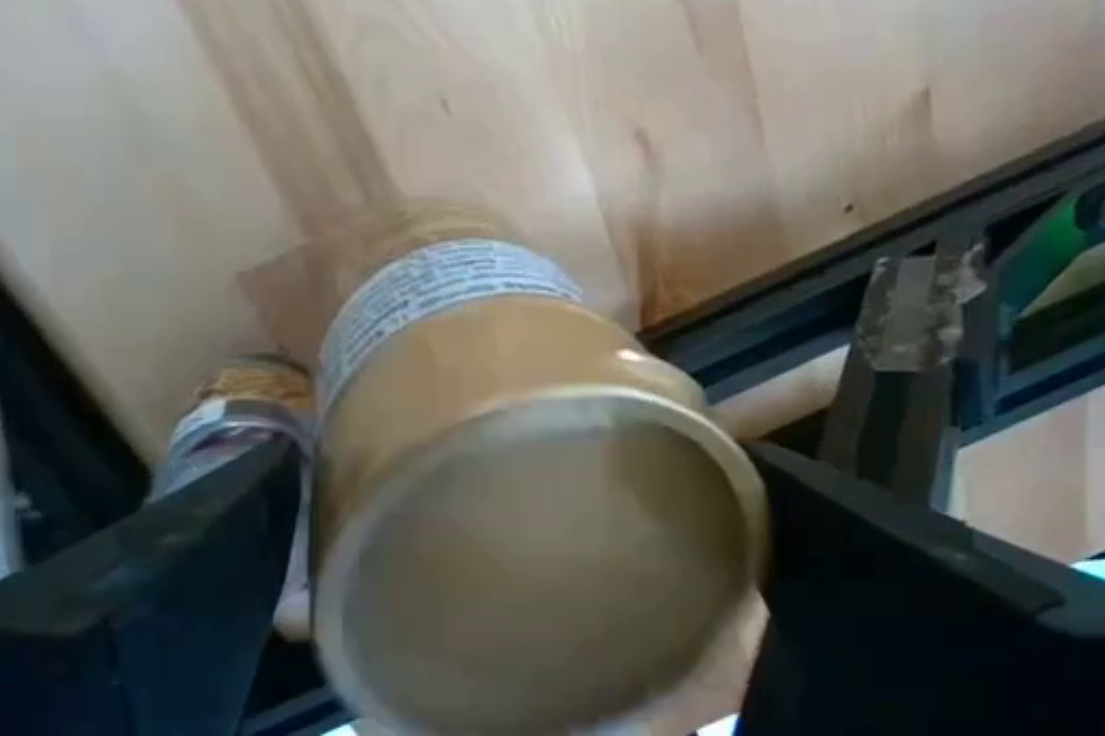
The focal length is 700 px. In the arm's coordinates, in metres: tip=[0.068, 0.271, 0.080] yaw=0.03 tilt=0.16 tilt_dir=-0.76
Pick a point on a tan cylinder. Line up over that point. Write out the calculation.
Tan cylinder: pixel (517, 498)
Spot straight below the gripper: (526, 466)
Offset right in the picture ≈ -0.007 m
Offset up in the picture ≈ 0.014 m (measured in the arm's xy plane; from this camera angle, the point appears below the landing spot)
Picture right, in the arm's axes = (cos(yaw), sin(yaw)) = (cos(0.03), sin(0.03)) = (1.000, 0.030)
Picture up, in the arm's axes = (-sin(yaw), cos(yaw)) = (-0.030, 1.000)
Move = offset right · picture right + offset up · picture up = -0.007 · (1.000, 0.030) + 0.014 · (-0.030, 1.000) = (-0.007, 0.014) m
Goal = tip + move = (0.068, 0.271) + (-0.007, 0.014) = (0.061, 0.285) m
Length of the move = √((-0.007)² + 0.014²) = 0.016 m
Lined up before the move (within 0.02 m)? 0.016 < 0.02, so yes
